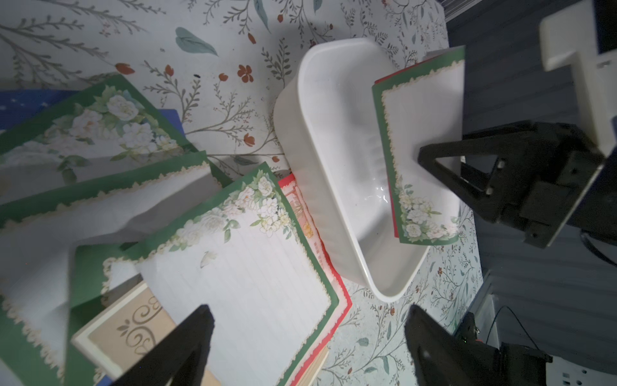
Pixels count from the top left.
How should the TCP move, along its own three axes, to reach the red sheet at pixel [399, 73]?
3.2 inches to the right, then 3.5 inches up, then 6.0 inches forward

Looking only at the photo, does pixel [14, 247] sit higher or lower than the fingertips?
higher

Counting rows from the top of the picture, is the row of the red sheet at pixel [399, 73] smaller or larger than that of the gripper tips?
smaller

